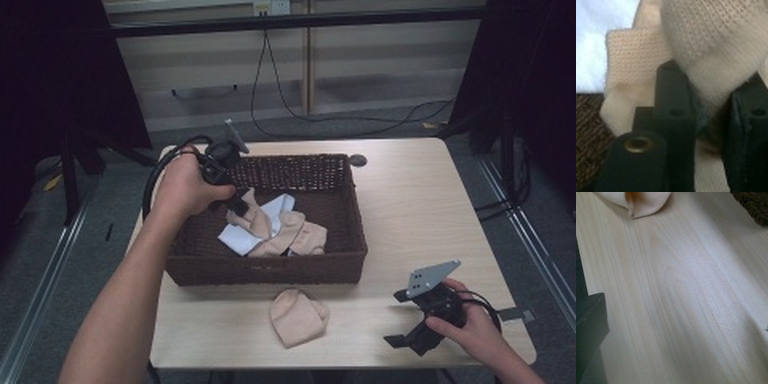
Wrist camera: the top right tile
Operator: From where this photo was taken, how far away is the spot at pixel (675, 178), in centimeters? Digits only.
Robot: 8.2
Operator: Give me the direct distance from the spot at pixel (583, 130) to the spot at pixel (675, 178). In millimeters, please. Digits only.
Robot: 189
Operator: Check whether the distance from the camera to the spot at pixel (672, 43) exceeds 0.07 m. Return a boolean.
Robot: True
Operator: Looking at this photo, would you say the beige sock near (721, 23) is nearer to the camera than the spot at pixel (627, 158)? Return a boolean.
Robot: False
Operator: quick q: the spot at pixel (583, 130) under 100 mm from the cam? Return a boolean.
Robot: False
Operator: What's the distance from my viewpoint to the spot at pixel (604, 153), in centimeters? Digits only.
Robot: 26.4
